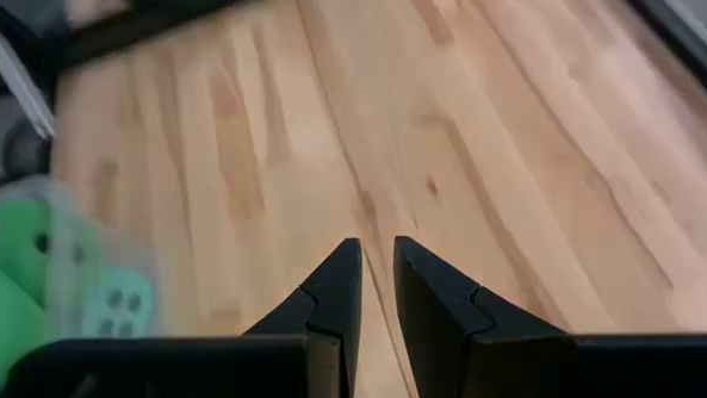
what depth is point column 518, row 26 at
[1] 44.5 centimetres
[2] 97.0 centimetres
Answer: [1]
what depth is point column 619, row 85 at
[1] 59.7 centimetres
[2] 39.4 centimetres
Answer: [2]
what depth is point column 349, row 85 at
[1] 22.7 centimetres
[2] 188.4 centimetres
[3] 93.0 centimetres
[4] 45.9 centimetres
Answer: [4]
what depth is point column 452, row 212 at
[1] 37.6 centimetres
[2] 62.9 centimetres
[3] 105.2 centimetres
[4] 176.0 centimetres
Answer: [1]
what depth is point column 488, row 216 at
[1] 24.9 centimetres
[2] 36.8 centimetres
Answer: [2]
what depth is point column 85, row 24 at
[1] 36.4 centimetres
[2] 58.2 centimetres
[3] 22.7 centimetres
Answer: [2]
